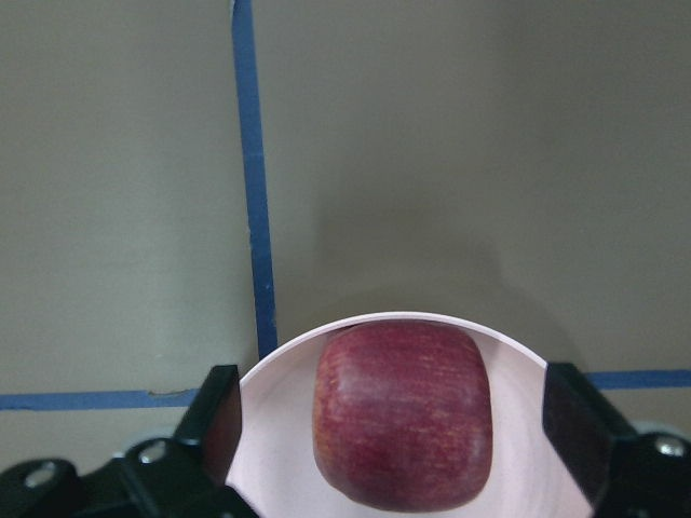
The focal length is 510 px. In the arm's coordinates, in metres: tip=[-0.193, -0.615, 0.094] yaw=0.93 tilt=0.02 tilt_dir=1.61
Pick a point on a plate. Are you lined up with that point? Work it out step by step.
Plate: at (507, 349)
Spot straight below the gripper: (384, 339)
Gap right in the image ≈ 0.057 m
Gap up in the image ≈ -0.018 m
Image right, in the arm's axes = (cos(yaw), sin(yaw)) = (cos(0.93), sin(0.93)) = (0.598, 0.802)
Image up, in the arm's axes = (-sin(yaw), cos(yaw)) = (-0.802, 0.598)
Move = gap right × image right + gap up × image up = 0.057 × (0.598, 0.802) + (-0.018) × (-0.802, 0.598) = (0.049, 0.035) m
New position = tip + move = (-0.193, -0.615) + (0.049, 0.035) = (-0.144, -0.580) m
Distance to move = √(0.049² + 0.035²) = 0.060 m
Lined up (within 0.02 m)? 0.060 ≥ 0.02, so no
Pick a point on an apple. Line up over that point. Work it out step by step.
Apple: at (401, 416)
Spot straight below the gripper: (384, 339)
Gap right in the image ≈ 0.005 m
Gap up in the image ≈ -0.021 m
Image right, in the arm's axes = (cos(yaw), sin(yaw)) = (cos(0.93), sin(0.93)) = (0.598, 0.802)
Image up, in the arm's axes = (-sin(yaw), cos(yaw)) = (-0.802, 0.598)
Move = gap right × image right + gap up × image up = 0.005 × (0.598, 0.802) + (-0.021) × (-0.802, 0.598) = (0.020, -0.009) m
New position = tip + move = (-0.193, -0.615) + (0.020, -0.009) = (-0.173, -0.624) m
Distance to move = √(0.020² + (-0.009)²) = 0.022 m
Lined up before moving (within 0.02 m)? 0.022 ≥ 0.02, so no
